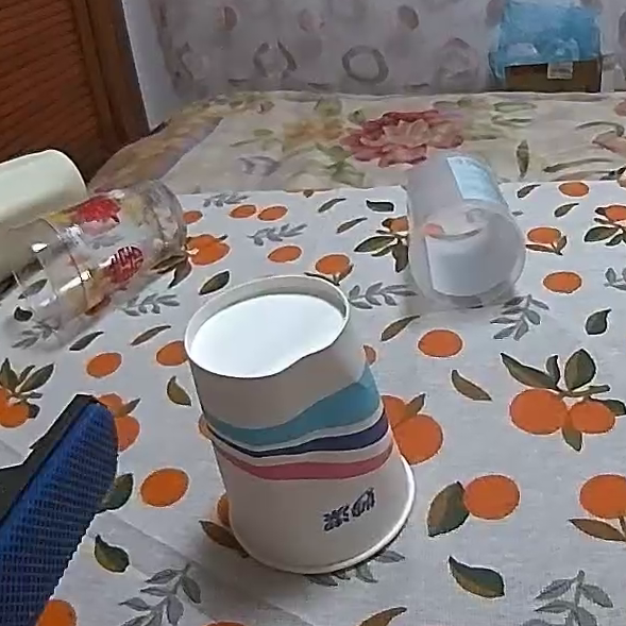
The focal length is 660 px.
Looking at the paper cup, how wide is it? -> Approx. 5.5 cm
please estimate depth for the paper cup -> Approx. 19.3 cm
